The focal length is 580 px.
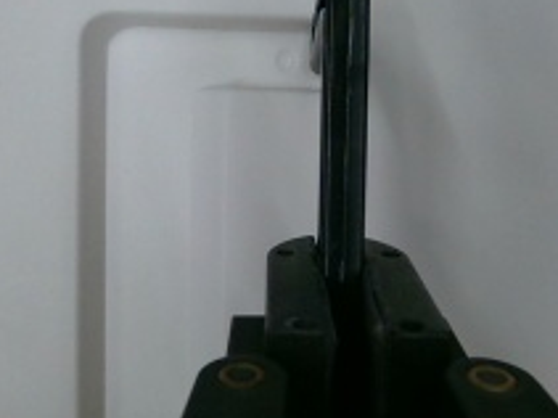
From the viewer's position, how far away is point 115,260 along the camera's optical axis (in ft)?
0.553

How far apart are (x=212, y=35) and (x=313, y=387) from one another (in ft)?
0.384

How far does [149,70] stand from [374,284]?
103 mm

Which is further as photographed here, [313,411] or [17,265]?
[17,265]

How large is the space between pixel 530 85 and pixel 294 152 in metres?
0.071

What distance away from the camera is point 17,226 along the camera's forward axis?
16.7 centimetres

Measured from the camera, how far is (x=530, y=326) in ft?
0.563

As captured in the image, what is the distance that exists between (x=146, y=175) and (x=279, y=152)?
39 mm

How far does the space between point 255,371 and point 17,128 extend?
12.4 cm

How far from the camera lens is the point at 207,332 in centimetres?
16.9

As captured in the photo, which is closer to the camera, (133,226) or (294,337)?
(294,337)

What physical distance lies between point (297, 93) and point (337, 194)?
0.081 m

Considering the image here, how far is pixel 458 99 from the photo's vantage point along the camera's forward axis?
0.168m

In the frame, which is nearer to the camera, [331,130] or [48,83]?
[331,130]

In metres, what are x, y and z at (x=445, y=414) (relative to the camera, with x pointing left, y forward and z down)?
(-0.021, 0.071, 0.026)

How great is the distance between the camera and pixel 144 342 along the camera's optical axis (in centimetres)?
16.8

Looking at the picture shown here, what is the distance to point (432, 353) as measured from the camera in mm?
75

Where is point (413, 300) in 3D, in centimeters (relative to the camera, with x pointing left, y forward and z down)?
(-2.0, 8.6, 1.4)

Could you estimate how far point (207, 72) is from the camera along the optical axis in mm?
166

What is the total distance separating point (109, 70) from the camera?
164mm

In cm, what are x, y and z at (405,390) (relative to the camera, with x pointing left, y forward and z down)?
(-1.7, 7.6, 2.4)
